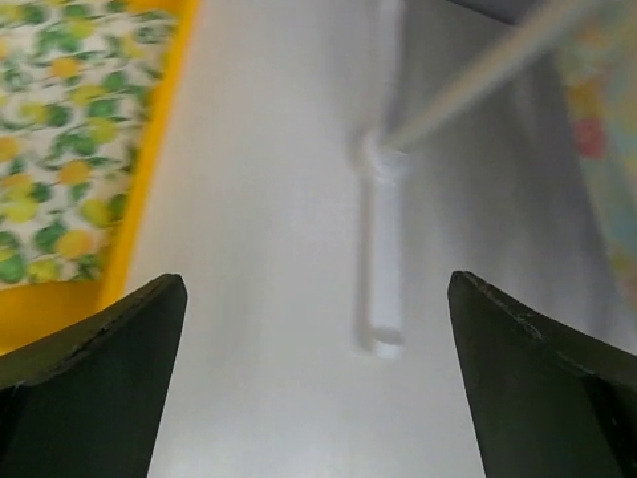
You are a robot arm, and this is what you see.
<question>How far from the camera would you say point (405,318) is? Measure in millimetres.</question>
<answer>452 millimetres.</answer>
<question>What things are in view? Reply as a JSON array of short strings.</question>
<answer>["lemon-print fabric", "yellow tray", "white rods", "patterned fabric on the right", "pale surface", "two black gripper fingers"]</answer>
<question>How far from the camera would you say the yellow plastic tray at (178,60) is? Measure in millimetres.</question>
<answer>397 millimetres.</answer>
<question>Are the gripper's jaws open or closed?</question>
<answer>The gripper's jaws are open, with a wide gap between them.</answer>
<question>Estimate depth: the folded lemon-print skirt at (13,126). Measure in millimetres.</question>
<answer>372 millimetres.</answer>
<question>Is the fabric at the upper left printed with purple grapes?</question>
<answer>No, it has a lemon print.</answer>
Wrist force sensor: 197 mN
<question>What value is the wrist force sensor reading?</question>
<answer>The wrist force sensor reads 197 mN.</answer>
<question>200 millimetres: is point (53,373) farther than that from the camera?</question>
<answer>No.</answer>
